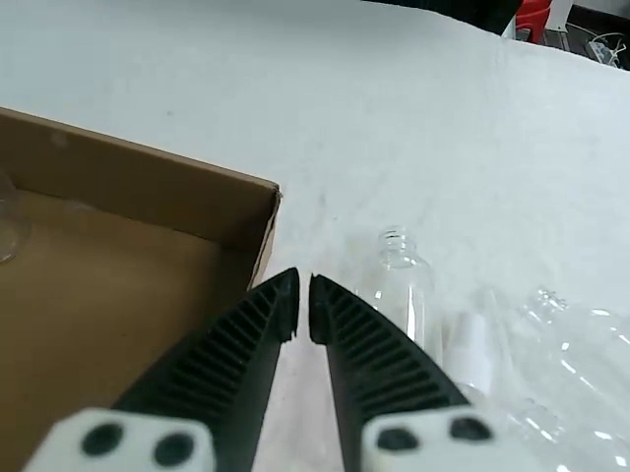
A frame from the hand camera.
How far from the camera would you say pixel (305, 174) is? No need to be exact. ~28 cm
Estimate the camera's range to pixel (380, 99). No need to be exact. ~33 cm
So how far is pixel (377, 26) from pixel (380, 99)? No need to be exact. ~11 cm
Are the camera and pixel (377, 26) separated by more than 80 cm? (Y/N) N
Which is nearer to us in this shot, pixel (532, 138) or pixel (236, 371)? pixel (236, 371)
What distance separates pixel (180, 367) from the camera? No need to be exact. ~10 cm
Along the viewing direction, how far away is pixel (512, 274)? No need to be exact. ~25 cm
